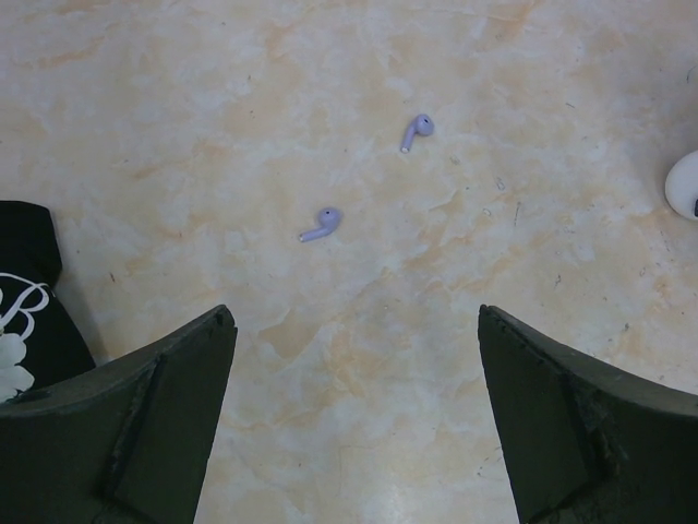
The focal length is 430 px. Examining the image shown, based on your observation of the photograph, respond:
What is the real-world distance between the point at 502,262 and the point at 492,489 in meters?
0.148

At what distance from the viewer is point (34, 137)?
33.4 cm

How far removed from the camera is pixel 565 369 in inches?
3.48

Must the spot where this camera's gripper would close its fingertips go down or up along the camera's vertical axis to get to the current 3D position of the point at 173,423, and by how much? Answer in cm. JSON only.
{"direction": "down", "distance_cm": 1.9}

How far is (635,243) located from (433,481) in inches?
8.55

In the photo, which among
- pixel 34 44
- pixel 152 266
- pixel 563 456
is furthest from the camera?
pixel 34 44

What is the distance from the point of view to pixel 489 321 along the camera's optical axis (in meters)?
0.136

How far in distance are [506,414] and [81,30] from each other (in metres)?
0.439

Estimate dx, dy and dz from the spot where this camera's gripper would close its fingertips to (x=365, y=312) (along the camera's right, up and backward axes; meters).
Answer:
(0.007, -0.015, -0.144)

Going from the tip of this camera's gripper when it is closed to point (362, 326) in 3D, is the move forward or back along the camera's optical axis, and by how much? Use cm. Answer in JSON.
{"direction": "forward", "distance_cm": 14.1}

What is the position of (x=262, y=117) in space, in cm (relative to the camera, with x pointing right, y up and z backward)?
(-7.3, 11.4, -33.4)

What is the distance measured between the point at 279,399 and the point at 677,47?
0.416 metres

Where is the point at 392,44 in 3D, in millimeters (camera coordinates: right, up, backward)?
(31, 181, -351)

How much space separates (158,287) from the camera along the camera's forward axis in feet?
0.985

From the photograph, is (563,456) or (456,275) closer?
(563,456)

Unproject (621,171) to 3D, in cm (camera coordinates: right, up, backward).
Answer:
(20.1, 6.8, -31.7)

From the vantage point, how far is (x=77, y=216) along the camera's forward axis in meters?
0.315

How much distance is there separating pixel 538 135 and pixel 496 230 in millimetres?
86

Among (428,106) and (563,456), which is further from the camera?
(428,106)

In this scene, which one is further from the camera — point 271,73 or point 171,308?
point 271,73

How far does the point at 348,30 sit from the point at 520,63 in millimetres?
145

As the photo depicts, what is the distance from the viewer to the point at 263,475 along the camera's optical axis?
0.268 meters

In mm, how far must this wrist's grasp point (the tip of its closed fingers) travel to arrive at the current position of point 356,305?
146

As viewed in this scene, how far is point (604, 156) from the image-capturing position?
0.321 m

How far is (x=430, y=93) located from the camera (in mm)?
338

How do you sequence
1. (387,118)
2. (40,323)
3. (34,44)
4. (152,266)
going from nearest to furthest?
(40,323), (152,266), (387,118), (34,44)

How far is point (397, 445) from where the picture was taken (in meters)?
0.271
